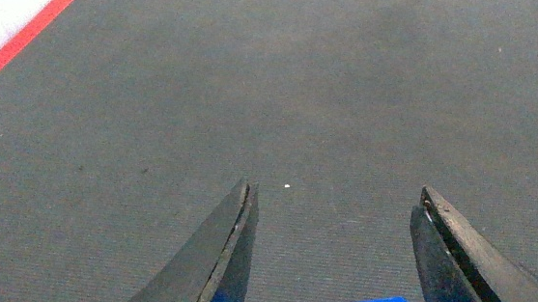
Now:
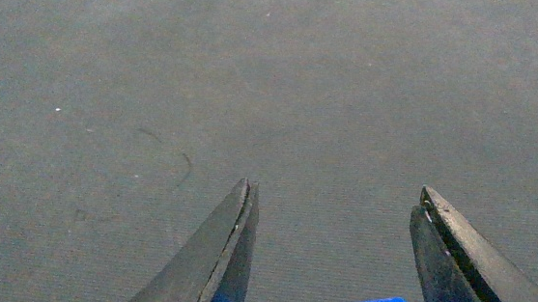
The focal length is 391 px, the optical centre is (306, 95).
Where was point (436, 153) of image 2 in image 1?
out of view
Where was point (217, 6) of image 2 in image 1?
[423, 36]
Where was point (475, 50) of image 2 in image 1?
out of view
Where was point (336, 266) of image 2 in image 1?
out of view
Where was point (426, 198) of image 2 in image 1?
on the gripper
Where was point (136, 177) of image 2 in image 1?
hidden
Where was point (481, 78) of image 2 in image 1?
out of view
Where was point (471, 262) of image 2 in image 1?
on the gripper
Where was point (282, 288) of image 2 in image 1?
out of view
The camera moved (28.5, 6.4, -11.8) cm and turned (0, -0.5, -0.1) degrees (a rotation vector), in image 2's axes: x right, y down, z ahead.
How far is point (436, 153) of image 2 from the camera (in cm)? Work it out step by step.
Same point in image 1: out of view, so can't triangulate
Depth ≈ 35.7 cm
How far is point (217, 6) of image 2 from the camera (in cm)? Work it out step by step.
Same point in image 1: (423, 36)
Lens distortion: small
With the camera's turn undone = (423, 36) rotated by (0, 0.5, 0.1) degrees = (427, 36)
Disparity in x = 427 - 217 = 210 px
Pixels from centre = 427 - 306 = 121 px
Depth = (focal length · move right - pixels from centre · move ahead) / disparity = (391 · 28.5 - 121 · (-11.8)) / 210 = (11143.5 - (-1427.8)) / 210 = 12571.3 / 210 = 59.9 cm
